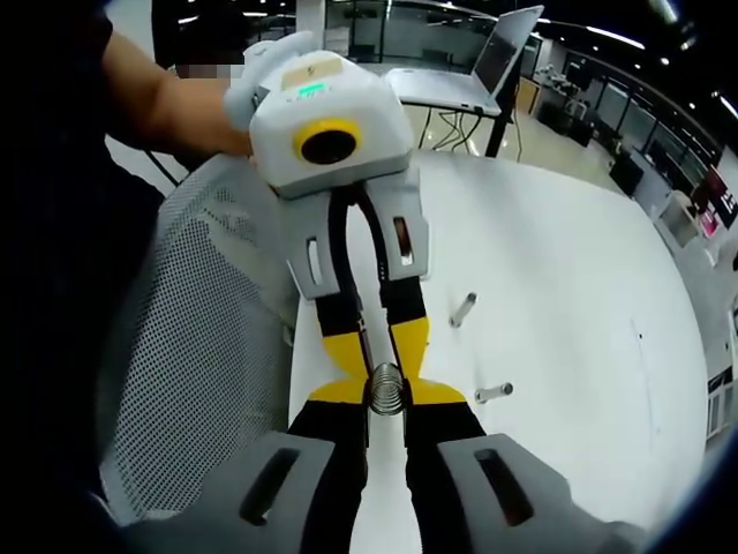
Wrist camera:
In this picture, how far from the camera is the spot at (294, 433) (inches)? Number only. 2.5
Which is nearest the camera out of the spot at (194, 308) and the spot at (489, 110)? spot at (194, 308)
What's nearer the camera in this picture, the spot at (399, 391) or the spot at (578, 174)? spot at (399, 391)
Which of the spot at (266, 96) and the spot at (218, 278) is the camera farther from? spot at (218, 278)
